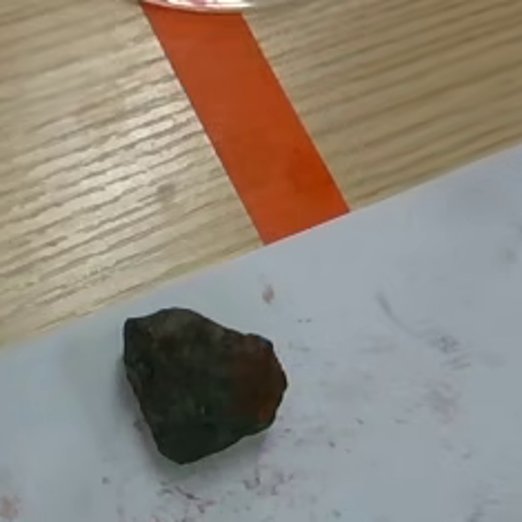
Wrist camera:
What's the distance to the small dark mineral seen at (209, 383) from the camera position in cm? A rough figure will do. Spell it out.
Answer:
Fourteen centimetres.
